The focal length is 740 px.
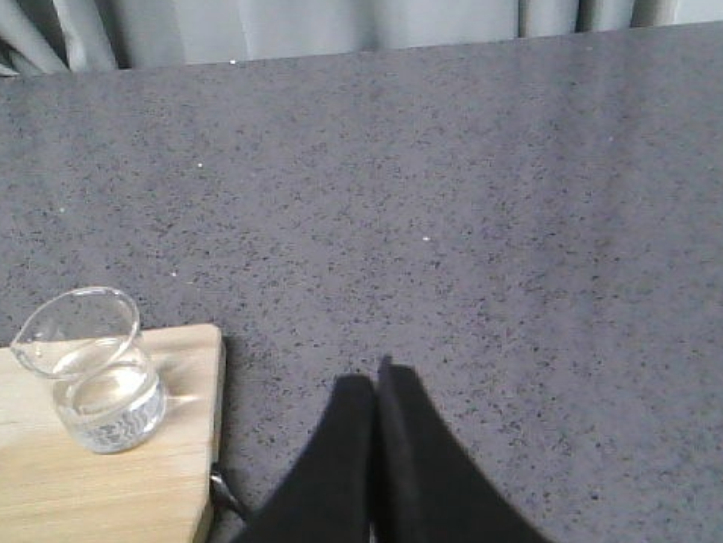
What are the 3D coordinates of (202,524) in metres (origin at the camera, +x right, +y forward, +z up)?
(-0.066, 0.319, -0.104)

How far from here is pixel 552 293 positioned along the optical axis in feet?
1.36

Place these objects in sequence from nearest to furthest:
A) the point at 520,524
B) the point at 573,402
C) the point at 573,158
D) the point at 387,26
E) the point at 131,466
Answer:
the point at 520,524
the point at 131,466
the point at 573,402
the point at 573,158
the point at 387,26

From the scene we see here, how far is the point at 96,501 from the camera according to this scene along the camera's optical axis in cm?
32.6

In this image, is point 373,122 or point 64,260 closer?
point 64,260

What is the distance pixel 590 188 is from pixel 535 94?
0.391 feet

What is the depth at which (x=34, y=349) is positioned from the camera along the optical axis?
1.033 ft

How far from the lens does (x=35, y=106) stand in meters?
0.60

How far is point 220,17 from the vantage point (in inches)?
24.46

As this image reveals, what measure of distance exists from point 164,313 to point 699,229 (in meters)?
0.32

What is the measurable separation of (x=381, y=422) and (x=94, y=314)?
25.7 cm

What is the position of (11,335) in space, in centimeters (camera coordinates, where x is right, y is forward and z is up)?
(-19.4, 42.4, -3.5)

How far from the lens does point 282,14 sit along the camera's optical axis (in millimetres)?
609

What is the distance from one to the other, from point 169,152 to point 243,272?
148mm

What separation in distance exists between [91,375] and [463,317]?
0.632 feet

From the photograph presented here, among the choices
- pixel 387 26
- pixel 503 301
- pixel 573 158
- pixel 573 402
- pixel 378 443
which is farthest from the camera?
pixel 387 26

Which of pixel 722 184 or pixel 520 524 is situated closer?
pixel 520 524

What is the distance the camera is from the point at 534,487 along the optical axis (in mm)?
334

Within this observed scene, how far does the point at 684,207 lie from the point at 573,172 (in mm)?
73

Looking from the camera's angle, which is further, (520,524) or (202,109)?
(202,109)

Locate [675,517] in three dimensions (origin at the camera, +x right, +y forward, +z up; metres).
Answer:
(0.133, 0.320, -0.104)

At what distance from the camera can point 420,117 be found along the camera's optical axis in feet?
1.81

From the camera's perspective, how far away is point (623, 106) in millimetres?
542
